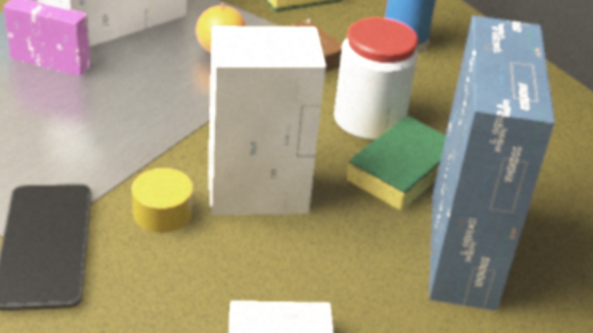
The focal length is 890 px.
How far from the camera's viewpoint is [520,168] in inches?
28.26

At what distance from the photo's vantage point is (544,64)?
0.751m

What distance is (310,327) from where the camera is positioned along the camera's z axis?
755 mm

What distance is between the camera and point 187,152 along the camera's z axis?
0.967 m

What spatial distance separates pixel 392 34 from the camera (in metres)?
0.965

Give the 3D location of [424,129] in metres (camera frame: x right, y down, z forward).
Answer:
(0.142, -0.041, 0.982)

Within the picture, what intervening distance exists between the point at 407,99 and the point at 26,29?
0.451 meters

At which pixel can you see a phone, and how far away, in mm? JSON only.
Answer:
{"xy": [43, 249], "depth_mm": 824}

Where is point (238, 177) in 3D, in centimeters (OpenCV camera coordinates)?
(-5.6, 1.0, 86.4)

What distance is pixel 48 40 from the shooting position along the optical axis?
1.039 meters

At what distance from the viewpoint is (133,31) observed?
3.741 feet

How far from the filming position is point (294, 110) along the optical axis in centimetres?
82.0

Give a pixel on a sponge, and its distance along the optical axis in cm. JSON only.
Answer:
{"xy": [399, 163], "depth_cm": 93.3}
